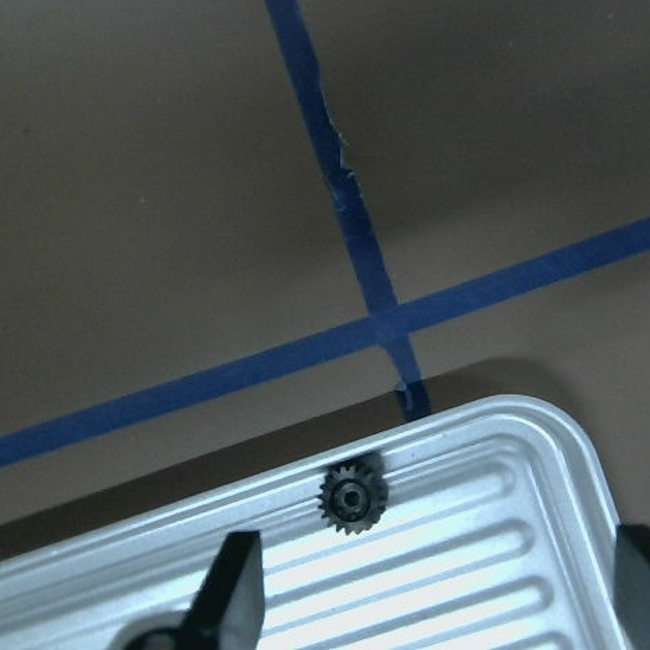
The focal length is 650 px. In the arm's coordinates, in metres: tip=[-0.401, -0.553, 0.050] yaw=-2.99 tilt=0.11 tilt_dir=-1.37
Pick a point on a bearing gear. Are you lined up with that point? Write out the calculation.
Bearing gear: at (352, 489)
Where the gripper would land: (425, 492)
Gap right in the image ≈ -0.023 m
Gap up in the image ≈ 0.003 m
Image right, in the arm's axes = (cos(yaw), sin(yaw)) = (cos(-2.99), sin(-2.99)) = (-0.989, -0.151)
Image up, in the arm's axes = (-sin(yaw), cos(yaw)) = (0.151, -0.989)
Move = gap right * image right + gap up * image up = -0.023 * (-0.989, -0.151) + 0.003 * (0.151, -0.989) = (0.023, 0.001) m
Target = tip + move = (-0.401, -0.553) + (0.023, 0.001) = (-0.378, -0.552) m
Distance to move = sqrt(0.023^2 + 0.001^2) = 0.023 m
Lined up (within 0.02 m)? 0.023 >= 0.02, so no
